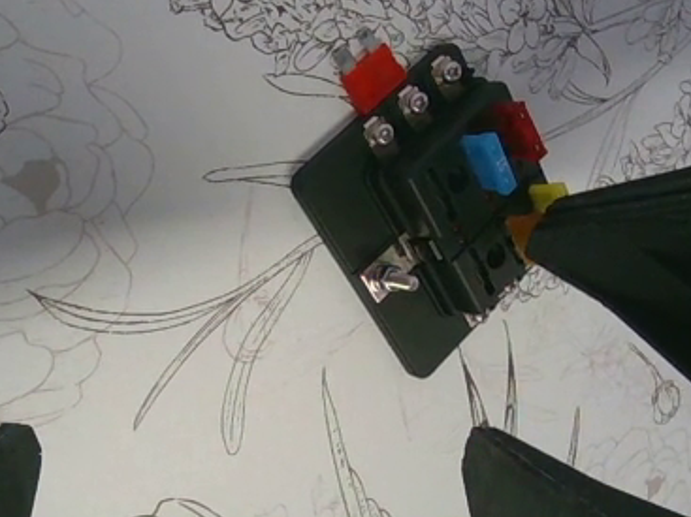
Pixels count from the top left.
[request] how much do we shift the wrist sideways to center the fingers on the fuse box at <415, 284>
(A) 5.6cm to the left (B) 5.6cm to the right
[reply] (B)
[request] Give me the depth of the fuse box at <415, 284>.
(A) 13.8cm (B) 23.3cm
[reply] (B)
